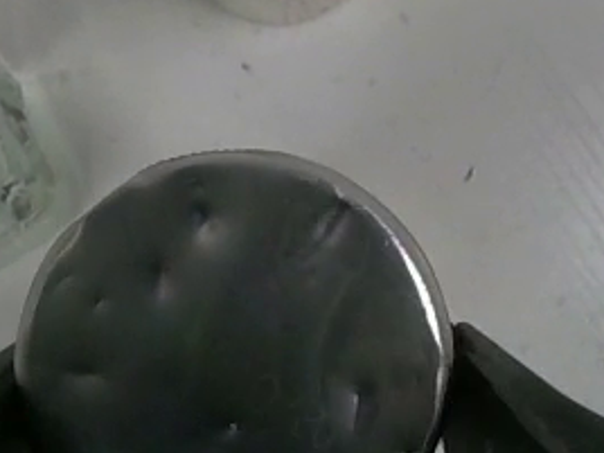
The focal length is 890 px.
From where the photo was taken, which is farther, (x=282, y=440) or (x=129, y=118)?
(x=129, y=118)

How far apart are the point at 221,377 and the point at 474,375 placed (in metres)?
0.035

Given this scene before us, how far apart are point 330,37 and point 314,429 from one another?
173 mm

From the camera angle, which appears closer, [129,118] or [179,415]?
[179,415]

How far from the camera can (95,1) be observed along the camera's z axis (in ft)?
0.891

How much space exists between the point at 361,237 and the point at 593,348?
16.1 cm

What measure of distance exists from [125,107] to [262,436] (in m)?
0.177

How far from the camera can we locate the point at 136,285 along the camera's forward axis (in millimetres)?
113

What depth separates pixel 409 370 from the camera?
0.111 m

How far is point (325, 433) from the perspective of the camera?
0.110m

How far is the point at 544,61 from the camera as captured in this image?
0.839ft

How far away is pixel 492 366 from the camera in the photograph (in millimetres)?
121

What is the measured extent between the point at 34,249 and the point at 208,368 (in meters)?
0.175

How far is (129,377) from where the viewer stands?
0.112 m

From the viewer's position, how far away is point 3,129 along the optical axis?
0.273 m

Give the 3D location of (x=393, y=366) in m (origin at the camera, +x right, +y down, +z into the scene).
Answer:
(0.011, 0.017, 0.111)

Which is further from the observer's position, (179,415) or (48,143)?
(48,143)

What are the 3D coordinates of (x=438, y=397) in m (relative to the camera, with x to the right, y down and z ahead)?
(0.017, 0.021, 0.112)

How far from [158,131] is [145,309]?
16.2 cm

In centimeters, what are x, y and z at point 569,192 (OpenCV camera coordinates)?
(7.6, -1.0, 25.4)

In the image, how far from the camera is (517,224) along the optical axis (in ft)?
0.837
